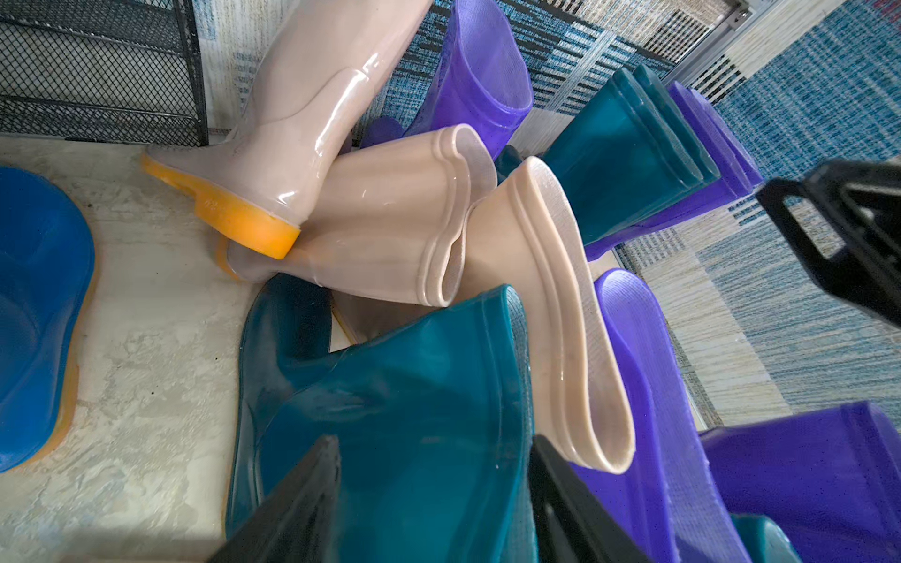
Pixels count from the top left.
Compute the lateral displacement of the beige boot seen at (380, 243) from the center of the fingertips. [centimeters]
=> left by 4.0
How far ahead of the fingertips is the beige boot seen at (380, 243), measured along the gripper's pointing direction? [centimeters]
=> 15.4
